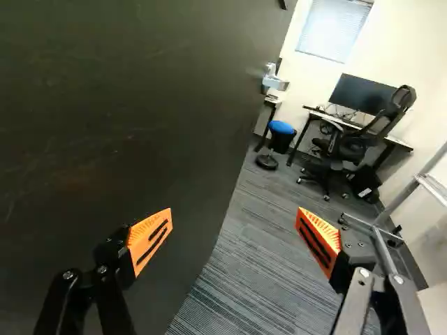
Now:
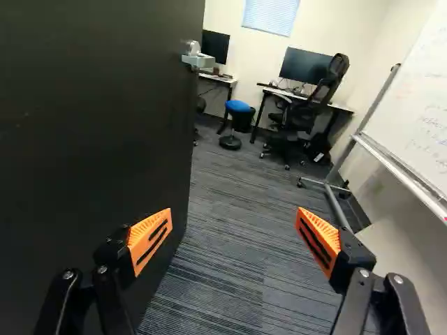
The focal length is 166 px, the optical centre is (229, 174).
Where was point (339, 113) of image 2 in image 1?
[395, 148]
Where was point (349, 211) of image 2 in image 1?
[399, 263]
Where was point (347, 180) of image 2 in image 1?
[399, 226]
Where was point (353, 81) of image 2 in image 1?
[414, 115]
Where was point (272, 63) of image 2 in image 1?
[322, 88]
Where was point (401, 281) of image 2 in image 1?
on the gripper
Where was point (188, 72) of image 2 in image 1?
[259, 93]
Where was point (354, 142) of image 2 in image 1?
[417, 184]
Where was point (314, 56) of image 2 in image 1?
[372, 85]
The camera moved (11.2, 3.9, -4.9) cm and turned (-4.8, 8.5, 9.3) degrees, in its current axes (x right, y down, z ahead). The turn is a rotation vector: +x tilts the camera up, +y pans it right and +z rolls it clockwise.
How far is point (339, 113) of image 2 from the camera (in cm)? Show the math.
Same point in image 1: (395, 148)
Lens distortion: small
Corrected for the turn = (395, 148) rotated by (4.8, -8.5, -9.3) degrees = (348, 115)
Disparity in x = 348 - 339 = 9 px, too small to triangulate
Depth by eye ≈ 247.6 cm
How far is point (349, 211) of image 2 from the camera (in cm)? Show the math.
Same point in image 1: (399, 263)
Lens distortion: too large to triangulate
Depth by eye ≈ 163.9 cm
